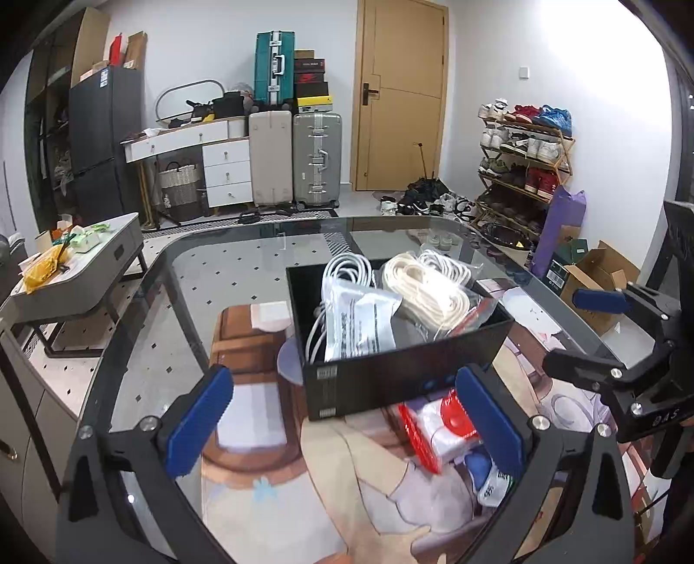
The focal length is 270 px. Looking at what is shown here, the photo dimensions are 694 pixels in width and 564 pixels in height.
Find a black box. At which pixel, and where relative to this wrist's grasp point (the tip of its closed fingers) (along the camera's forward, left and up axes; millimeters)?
(404, 372), offset (52, -43, -26)

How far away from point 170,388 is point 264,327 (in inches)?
4.94

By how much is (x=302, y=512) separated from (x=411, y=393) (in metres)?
0.13

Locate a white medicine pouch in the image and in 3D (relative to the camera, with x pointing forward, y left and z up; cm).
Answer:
(360, 323), at (20.7, -1.2, -2.8)

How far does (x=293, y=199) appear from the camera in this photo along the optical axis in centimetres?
189.4

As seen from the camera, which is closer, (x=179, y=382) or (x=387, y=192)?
(x=179, y=382)

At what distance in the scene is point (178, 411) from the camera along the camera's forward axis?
6.8cm

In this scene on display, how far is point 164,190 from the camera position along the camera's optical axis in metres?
1.64

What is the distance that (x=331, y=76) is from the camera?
1.74 meters

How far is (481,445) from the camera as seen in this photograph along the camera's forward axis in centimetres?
17.0

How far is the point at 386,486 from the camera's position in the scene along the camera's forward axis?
149 millimetres

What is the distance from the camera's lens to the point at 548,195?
111.7cm

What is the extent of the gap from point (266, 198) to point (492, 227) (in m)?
1.52

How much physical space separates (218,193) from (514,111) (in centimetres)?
220.6

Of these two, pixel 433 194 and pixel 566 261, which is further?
pixel 433 194

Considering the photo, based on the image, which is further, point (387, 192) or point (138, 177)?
point (387, 192)

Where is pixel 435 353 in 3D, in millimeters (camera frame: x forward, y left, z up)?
(180, -64, -46)

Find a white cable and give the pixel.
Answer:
(345, 270)

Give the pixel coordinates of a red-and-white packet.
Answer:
(437, 423)

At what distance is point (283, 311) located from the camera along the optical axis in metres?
0.30

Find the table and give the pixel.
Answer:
[243, 277]

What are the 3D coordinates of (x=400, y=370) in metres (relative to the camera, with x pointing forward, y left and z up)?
(0.179, -0.039, -0.058)
